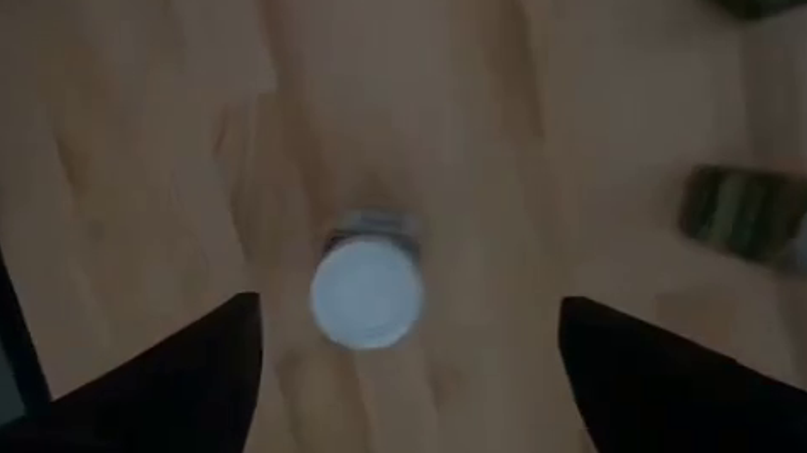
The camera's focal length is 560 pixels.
The lid seen at (366,283) appears at a camera distance of 22.1 cm.
The lid seen at (366,283) measures 4.5 cm across.
From the green-lidded jar seen at (804,225) to the lid seen at (366,283) it is 17.6 cm.
